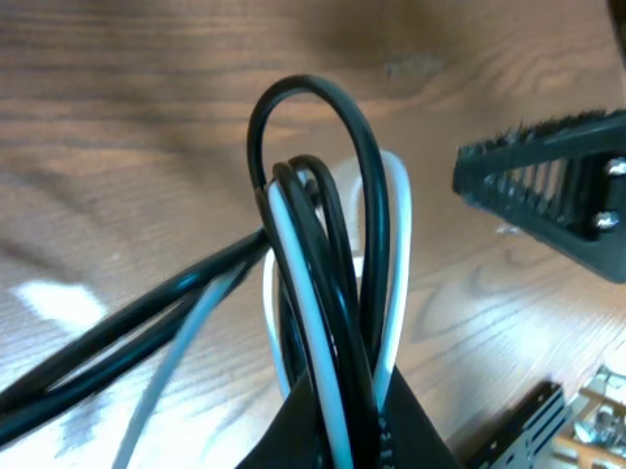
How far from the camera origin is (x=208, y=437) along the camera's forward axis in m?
0.308

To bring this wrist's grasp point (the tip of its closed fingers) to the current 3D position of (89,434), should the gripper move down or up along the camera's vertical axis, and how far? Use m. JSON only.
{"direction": "down", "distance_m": 0.088}

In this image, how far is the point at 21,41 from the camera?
0.249 metres

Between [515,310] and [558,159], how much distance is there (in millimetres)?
409

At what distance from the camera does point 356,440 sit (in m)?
0.070

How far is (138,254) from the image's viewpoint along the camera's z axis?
0.283 meters

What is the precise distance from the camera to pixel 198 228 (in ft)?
0.992

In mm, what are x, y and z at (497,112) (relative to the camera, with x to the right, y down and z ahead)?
(219, -145, 483)

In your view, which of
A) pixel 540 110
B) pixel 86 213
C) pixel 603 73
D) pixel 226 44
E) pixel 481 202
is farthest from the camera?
pixel 603 73

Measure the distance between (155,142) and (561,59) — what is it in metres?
0.561

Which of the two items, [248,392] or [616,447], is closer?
[248,392]

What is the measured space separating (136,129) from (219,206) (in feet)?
0.236

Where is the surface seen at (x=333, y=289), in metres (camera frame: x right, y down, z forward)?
(0.004, 0.010, 0.075)

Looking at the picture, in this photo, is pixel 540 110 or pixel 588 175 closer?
pixel 588 175

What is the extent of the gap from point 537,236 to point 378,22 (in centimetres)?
29.5

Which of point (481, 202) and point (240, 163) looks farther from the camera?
point (240, 163)

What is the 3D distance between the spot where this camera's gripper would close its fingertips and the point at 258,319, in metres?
0.240

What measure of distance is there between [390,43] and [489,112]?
6.34 inches

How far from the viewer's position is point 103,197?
0.890 ft

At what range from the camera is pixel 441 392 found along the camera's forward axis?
17.31 inches

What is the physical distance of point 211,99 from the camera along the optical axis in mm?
305

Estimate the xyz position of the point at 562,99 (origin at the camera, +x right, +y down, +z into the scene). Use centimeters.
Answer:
(35.4, -19.2, 56.6)

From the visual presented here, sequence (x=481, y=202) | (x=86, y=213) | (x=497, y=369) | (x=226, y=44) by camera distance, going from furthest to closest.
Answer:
(x=497, y=369)
(x=226, y=44)
(x=86, y=213)
(x=481, y=202)

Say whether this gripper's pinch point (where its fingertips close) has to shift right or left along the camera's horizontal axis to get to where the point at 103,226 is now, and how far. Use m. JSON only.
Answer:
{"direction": "left", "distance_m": 0.136}

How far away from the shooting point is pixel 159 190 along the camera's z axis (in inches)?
11.36

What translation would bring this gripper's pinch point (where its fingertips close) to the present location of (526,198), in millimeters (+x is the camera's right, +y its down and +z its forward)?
(80, -49, 72)

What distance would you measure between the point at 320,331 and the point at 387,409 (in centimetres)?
1.7
